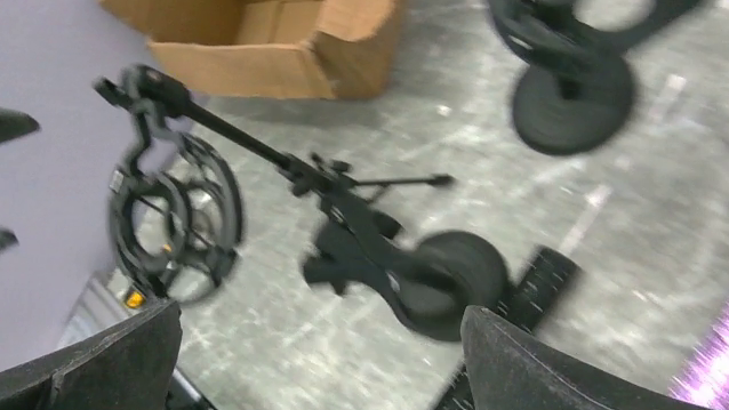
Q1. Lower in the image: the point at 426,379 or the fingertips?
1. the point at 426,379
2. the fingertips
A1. 1. the point at 426,379

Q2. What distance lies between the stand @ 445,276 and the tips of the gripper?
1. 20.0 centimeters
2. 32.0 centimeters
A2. 2. 32.0 centimeters

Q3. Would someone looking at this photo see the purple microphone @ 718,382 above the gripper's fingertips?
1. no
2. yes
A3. 1. no

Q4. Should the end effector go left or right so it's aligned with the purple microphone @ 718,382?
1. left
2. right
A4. 2. right

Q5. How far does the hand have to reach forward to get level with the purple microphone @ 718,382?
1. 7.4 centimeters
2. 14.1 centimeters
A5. 1. 7.4 centimeters

